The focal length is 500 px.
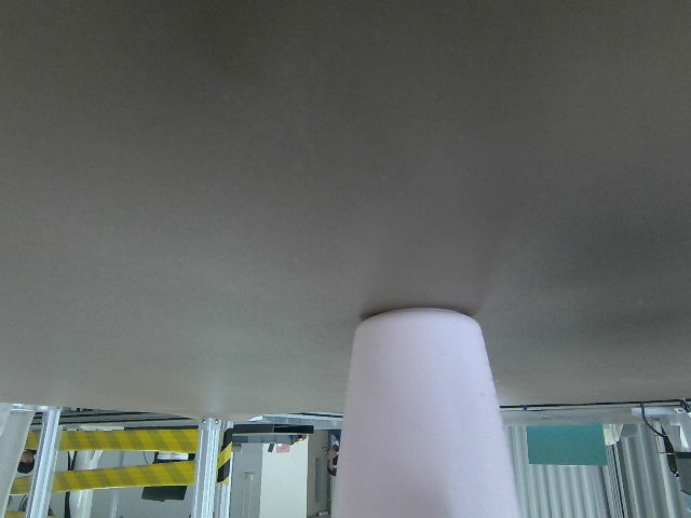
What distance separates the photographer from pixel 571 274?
17.3cm

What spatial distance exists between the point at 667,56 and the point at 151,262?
5.64 inches

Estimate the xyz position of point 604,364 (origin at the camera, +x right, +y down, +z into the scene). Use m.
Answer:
(0.189, 0.075, 0.368)

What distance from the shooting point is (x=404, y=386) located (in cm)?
19.2

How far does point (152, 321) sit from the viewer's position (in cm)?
23.6

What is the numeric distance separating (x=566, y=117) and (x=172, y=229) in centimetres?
9.9

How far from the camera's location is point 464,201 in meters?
0.120

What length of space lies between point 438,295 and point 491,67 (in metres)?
0.126

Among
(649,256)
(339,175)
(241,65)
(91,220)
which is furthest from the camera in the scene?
(649,256)

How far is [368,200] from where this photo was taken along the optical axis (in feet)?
0.393

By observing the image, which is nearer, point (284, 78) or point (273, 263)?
point (284, 78)

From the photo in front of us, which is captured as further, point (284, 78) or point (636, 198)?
point (636, 198)

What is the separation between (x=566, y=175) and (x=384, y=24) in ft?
0.195

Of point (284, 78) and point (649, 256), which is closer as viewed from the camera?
point (284, 78)

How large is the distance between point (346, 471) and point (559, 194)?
13.1 centimetres

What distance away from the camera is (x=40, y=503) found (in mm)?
1291

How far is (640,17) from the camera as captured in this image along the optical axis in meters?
0.068

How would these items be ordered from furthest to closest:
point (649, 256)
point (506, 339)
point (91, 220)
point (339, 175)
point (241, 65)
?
point (506, 339)
point (649, 256)
point (91, 220)
point (339, 175)
point (241, 65)

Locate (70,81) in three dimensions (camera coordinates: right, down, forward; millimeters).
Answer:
(-44, -29, 80)

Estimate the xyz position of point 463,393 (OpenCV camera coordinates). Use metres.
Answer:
(0.045, 0.050, 0.190)

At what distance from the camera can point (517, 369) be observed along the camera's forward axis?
0.389 metres

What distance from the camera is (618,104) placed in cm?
8.6

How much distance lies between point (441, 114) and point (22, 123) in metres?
0.076
